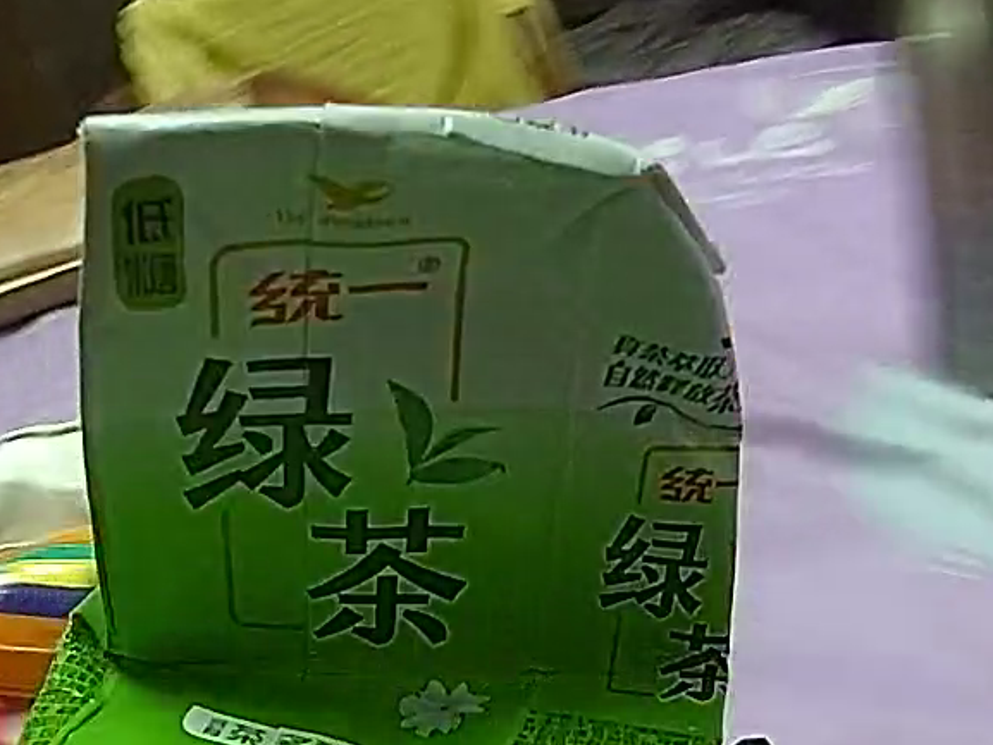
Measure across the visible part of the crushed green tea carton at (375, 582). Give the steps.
Physical size ≈ 6.8 cm
Opposite edges: (99, 548), (727, 626)
Size in pixels = √((727 − 99)² + (626 − 548)²) = 633 px
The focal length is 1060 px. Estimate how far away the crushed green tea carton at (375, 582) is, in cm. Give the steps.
Distance = focal length × physical size ÷ size in pixels = 1060 × 6.8 ÷ 633 = 11.4 cm
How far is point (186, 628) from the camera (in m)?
0.11
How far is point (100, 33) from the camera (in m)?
2.78
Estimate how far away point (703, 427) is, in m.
0.10
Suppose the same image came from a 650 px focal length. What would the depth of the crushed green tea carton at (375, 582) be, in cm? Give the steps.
Distance = focal length × physical size ÷ size in pixels = 650 × 6.8 ÷ 633 = 7.0 cm
